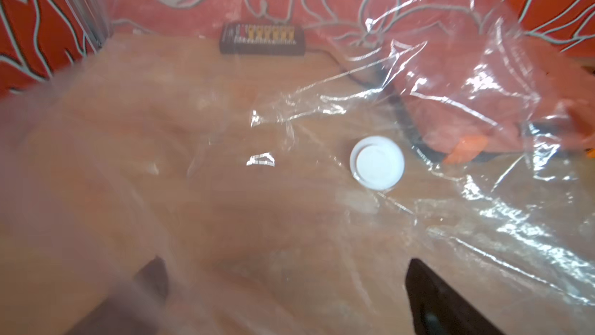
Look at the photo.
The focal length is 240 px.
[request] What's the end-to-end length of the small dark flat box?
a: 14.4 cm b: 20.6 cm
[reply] a
